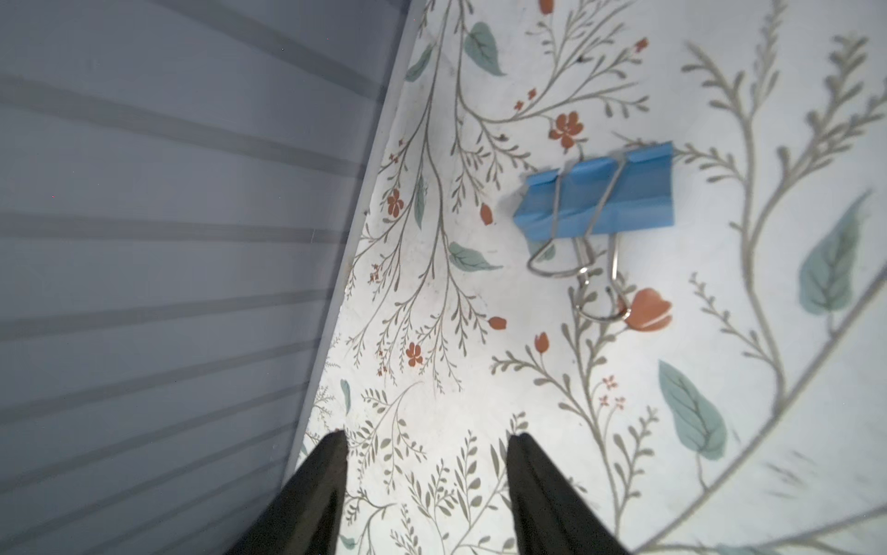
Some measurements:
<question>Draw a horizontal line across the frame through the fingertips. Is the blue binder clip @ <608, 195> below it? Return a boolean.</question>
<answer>False</answer>
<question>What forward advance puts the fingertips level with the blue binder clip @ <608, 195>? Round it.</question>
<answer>Approximately 4 cm</answer>
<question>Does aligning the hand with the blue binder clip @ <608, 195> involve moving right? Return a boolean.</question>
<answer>True</answer>
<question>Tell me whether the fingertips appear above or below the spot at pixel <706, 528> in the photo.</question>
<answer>Above</answer>
